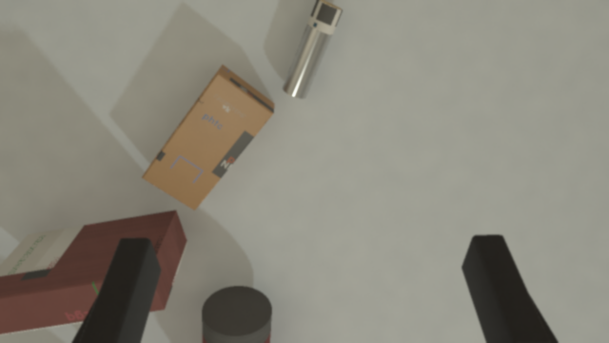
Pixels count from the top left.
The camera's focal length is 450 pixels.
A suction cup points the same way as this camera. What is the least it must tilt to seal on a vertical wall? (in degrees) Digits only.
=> 63
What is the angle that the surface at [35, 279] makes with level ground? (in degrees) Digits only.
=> 90
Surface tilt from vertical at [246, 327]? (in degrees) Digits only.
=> 0
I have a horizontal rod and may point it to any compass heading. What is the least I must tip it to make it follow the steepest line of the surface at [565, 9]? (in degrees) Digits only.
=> 0
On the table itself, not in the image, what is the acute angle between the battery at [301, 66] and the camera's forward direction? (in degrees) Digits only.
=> 26
